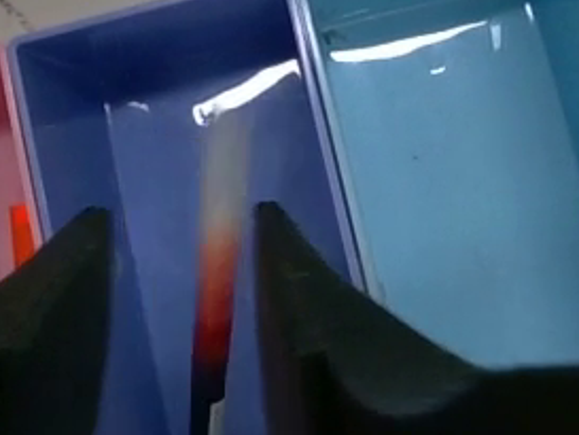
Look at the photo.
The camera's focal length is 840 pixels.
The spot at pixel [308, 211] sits 26.8 centimetres from the camera.
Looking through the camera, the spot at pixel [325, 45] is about 26.5 centimetres away.
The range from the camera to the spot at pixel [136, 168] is 27.0 centimetres.
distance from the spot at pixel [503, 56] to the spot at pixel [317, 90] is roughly 9.0 centimetres
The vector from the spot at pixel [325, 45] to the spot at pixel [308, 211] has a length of 5.3 centimetres.
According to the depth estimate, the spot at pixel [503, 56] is 26.3 centimetres from the camera.
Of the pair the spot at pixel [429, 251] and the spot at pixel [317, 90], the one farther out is the spot at pixel [429, 251].
